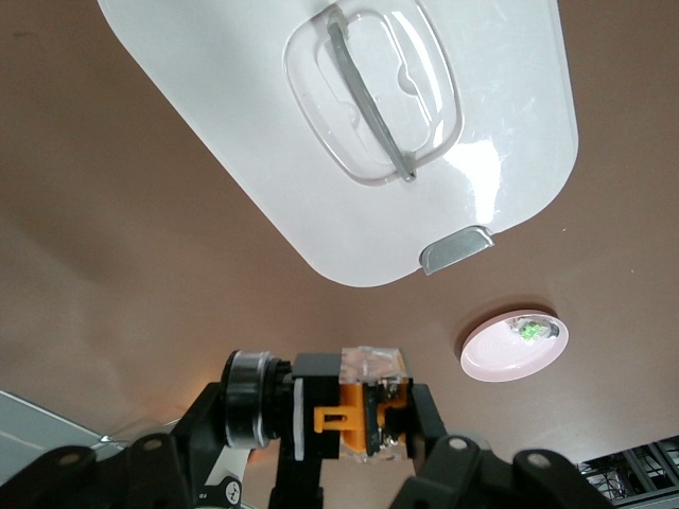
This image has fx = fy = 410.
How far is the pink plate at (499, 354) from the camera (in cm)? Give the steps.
Actual span ≈ 18.1 cm
Edges: (461, 362), (565, 328)
Apparent span = √((565 - 461)² + (362 - 328)²) = 109 px
Distance = focal length · actual span / apparent span = 410 · 18.1 / 109 = 68.1 cm
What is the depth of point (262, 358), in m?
0.15
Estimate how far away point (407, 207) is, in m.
0.33
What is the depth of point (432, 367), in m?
0.75
